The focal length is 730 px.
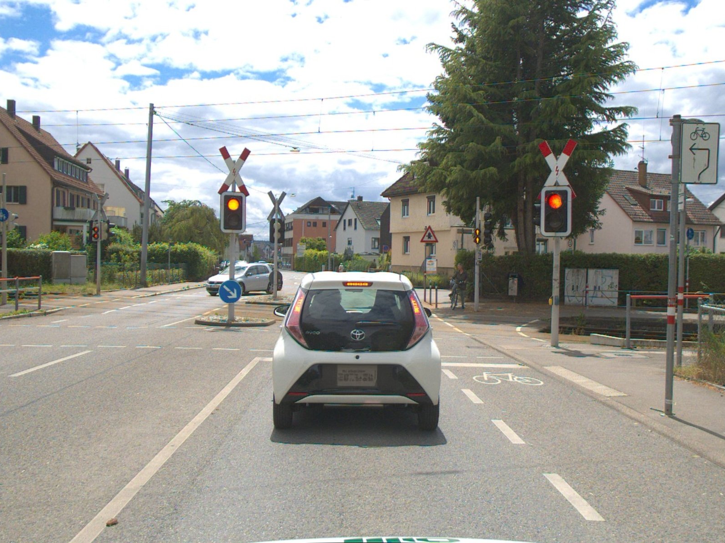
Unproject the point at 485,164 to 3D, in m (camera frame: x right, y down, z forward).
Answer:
(4.80, -3.99, 28.48)

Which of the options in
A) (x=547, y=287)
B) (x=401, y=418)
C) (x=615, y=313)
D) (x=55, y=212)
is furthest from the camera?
(x=55, y=212)

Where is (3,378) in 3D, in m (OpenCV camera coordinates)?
(-4.77, 1.36, 9.74)

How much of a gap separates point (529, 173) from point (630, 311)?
6060mm

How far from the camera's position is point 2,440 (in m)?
6.37

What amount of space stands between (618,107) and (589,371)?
2039 centimetres

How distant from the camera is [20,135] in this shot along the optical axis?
57093mm

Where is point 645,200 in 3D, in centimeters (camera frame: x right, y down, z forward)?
(2385, -571, 6148)

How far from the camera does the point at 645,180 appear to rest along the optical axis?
64.5 meters

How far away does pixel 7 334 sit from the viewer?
51.2ft

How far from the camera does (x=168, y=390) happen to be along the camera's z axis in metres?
9.00

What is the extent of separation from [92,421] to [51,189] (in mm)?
52920

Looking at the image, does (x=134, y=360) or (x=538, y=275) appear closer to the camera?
(x=134, y=360)

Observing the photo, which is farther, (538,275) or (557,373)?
(538,275)

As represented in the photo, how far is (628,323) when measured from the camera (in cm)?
2444

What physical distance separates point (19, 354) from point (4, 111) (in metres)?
54.0

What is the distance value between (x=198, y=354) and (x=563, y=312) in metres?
16.8

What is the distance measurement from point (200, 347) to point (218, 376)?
3.90 metres

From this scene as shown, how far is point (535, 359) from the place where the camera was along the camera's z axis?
13014 millimetres

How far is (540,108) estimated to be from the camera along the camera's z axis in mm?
26792

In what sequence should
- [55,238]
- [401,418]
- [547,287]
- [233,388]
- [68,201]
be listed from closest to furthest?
[401,418], [233,388], [547,287], [55,238], [68,201]

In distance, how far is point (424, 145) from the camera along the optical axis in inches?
1147

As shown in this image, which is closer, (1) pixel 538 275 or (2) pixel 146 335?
(2) pixel 146 335
